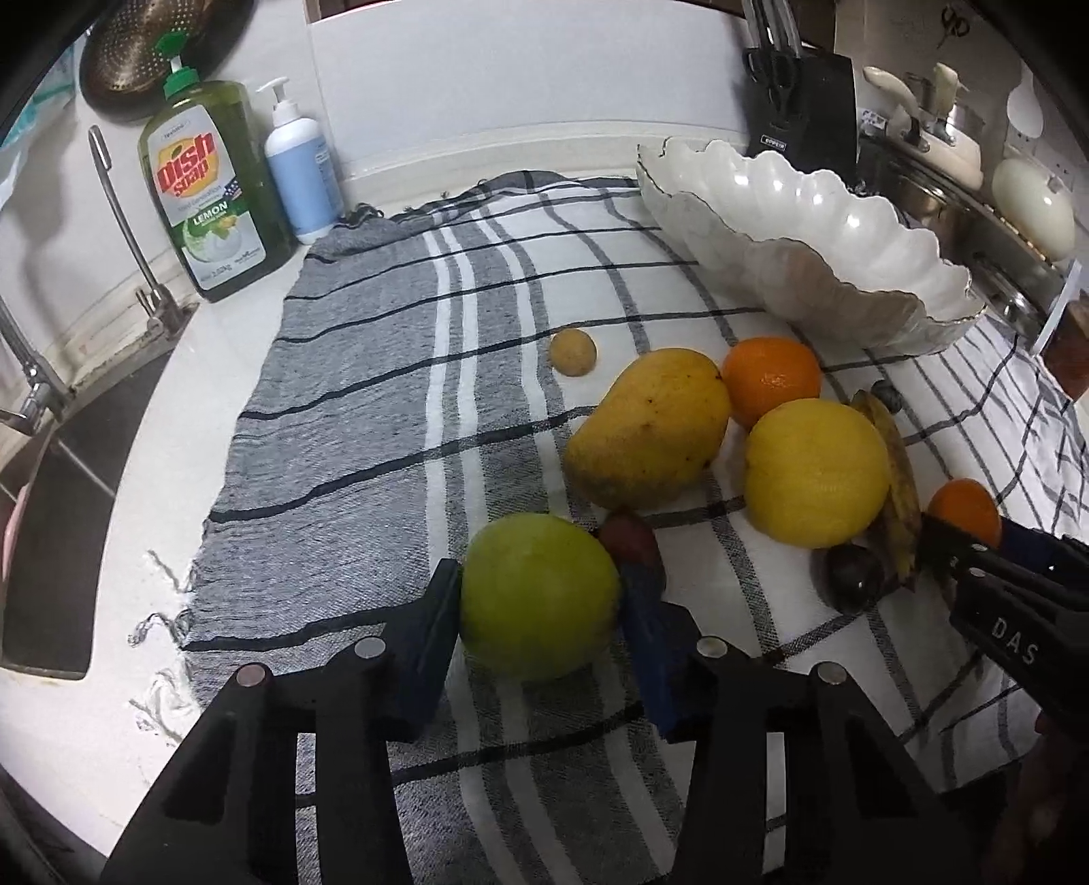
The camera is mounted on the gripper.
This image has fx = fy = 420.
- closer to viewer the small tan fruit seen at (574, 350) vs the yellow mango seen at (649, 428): The yellow mango
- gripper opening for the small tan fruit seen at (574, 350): 2 centimetres
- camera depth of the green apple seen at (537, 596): 10 centimetres
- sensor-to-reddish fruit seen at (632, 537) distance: 13 centimetres
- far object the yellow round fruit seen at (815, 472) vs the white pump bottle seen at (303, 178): The white pump bottle
